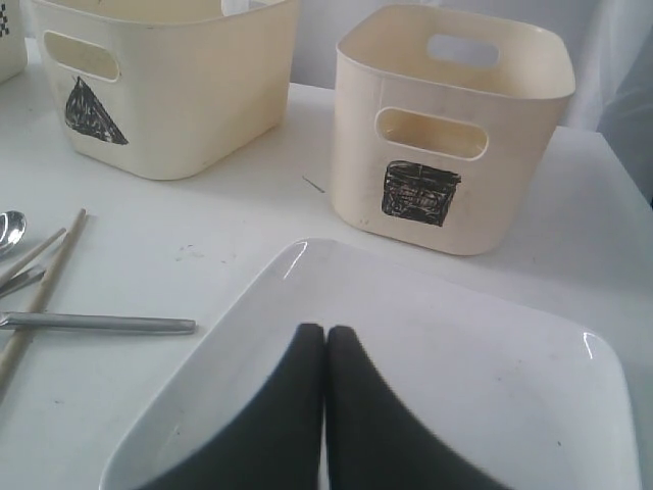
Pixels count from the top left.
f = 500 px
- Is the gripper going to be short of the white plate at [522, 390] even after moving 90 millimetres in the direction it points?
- Yes
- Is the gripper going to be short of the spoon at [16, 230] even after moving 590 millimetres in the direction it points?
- No
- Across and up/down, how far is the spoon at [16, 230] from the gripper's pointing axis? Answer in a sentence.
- Move the gripper 227 millimetres left and 65 millimetres down.
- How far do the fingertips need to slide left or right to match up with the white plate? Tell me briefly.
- For the white plate: 126 millimetres right.
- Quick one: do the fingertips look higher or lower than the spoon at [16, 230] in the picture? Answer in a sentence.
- The fingertips are lower in the picture.
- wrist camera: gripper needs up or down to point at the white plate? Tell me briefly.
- Should be down.
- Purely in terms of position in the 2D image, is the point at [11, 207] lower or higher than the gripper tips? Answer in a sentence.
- The point at [11, 207] is higher in the 2D image.
